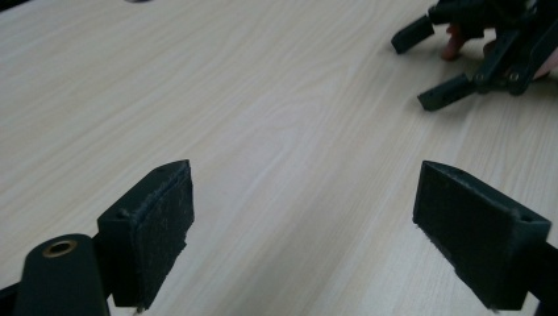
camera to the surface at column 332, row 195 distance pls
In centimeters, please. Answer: approximately 21.4 cm
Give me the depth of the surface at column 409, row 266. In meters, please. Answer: approximately 0.188 m
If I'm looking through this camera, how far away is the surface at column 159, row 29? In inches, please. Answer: approximately 12.7 in
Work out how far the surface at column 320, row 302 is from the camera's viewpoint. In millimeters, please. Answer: approximately 174 mm
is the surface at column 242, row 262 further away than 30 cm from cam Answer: no
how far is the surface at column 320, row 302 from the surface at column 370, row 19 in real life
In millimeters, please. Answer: approximately 328 mm
